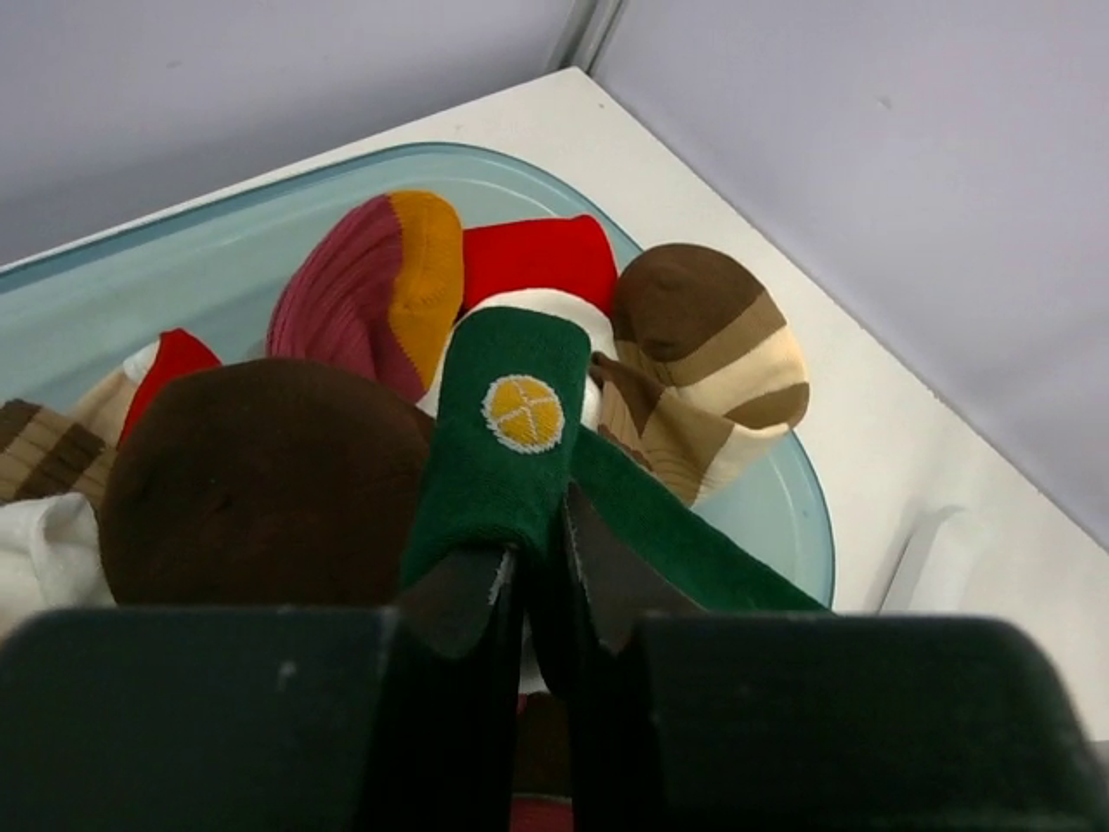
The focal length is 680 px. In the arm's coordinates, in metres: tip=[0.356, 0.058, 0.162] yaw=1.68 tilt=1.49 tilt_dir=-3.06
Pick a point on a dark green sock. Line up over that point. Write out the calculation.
Dark green sock: at (517, 363)
Going straight down, the gripper lands at: (541, 503)
Gap right in the picture ≈ -0.016 m
Gap up in the picture ≈ 0.012 m
Picture right, in the arm's axes = (cos(yaw), sin(yaw)) = (cos(1.68), sin(1.68)) = (-0.109, 0.994)
Picture up, in the arm's axes = (-sin(yaw), cos(yaw)) = (-0.994, -0.109)
Move = gap right × picture right + gap up × picture up = -0.016 × (-0.109, 0.994) + 0.012 × (-0.994, -0.109) = (-0.010, -0.017) m
Target = tip + move = (0.356, 0.058) + (-0.010, -0.017) = (0.346, 0.041) m
Length of the move = √((-0.010)² + (-0.017)²) = 0.01972 m
Lined up to begin with (within 0.02 m)? 0.01972 < 0.02, so yes
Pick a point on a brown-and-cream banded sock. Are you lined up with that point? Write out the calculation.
Brown-and-cream banded sock: at (706, 385)
Going straight down, the gripper lands at: (541, 503)
Gap right in the picture ≈ 0.087 m
Gap up in the picture ≈ 0.091 m
Picture right, in the arm's axes = (cos(yaw), sin(yaw)) = (cos(1.68), sin(1.68)) = (-0.109, 0.994)
Picture up, in the arm's axes = (-sin(yaw), cos(yaw)) = (-0.994, -0.109)
Move = gap right × picture right + gap up × picture up = 0.087 × (-0.109, 0.994) + 0.091 × (-0.994, -0.109) = (-0.100, 0.077) m
Target = tip + move = (0.356, 0.058) + (-0.100, 0.077) = (0.256, 0.135) m
Length of the move = √((-0.100)² + 0.077²) = 0.126 m
Lined up (within 0.02 m)? 0.126 ≥ 0.02, so no
